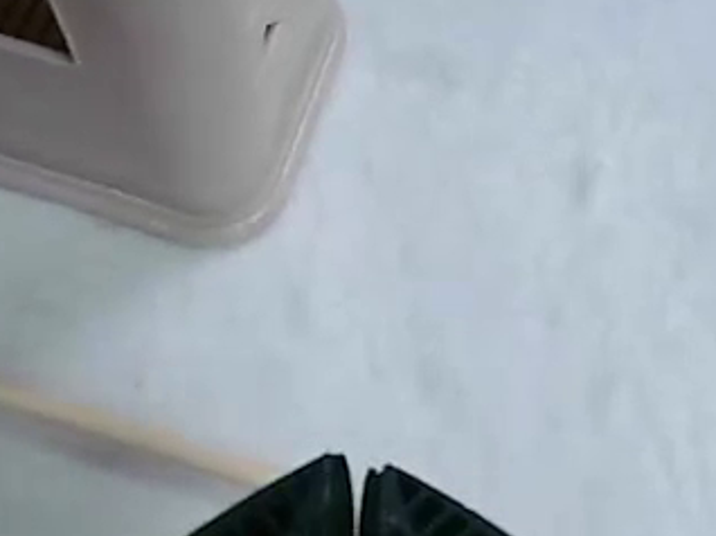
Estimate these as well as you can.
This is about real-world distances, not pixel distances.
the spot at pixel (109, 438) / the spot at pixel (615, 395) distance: 10.3 cm.
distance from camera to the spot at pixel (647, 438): 20.0 cm.
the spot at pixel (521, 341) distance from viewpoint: 20.9 cm.
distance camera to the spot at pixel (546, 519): 19.4 cm.
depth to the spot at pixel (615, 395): 20.4 cm.
